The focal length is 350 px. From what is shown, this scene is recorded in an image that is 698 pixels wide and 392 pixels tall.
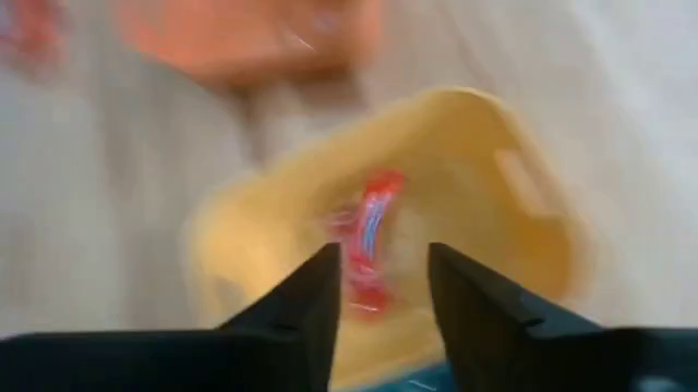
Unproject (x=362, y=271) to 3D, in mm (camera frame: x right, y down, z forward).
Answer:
(4, 40, 189)

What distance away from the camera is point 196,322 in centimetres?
21.6

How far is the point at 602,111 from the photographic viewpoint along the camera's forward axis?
0.20 meters

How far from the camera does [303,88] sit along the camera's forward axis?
0.778 ft

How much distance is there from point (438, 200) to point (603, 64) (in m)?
0.13

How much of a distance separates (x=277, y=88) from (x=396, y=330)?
0.560ft

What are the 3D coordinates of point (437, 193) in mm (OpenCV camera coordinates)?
(46, -2, 196)

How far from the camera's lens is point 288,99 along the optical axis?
0.24m

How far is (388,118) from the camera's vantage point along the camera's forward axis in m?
0.17

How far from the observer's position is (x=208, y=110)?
246 mm

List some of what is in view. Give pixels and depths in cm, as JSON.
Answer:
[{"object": "red wrapped candy", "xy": [370, 235], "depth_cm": 19.2}, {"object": "yellow tray", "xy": [491, 121], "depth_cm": 15.5}]

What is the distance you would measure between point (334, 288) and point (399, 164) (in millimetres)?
123

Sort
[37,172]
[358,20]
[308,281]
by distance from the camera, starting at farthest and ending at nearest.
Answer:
[37,172], [358,20], [308,281]

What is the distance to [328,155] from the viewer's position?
0.18 m

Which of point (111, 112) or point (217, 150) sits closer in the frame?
point (217, 150)

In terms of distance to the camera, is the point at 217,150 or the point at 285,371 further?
the point at 217,150

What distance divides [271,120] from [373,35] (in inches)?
3.51

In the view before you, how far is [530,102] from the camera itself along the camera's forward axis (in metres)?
0.21
